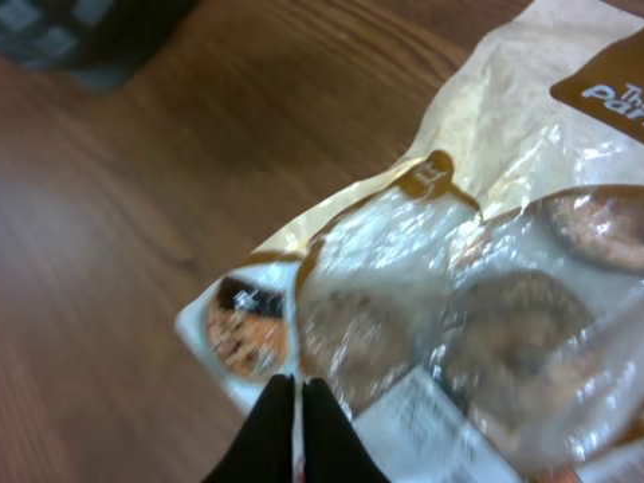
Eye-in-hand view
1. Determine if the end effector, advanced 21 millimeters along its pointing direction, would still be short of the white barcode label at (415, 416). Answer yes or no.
yes
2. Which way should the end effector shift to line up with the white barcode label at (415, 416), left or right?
My answer: right.
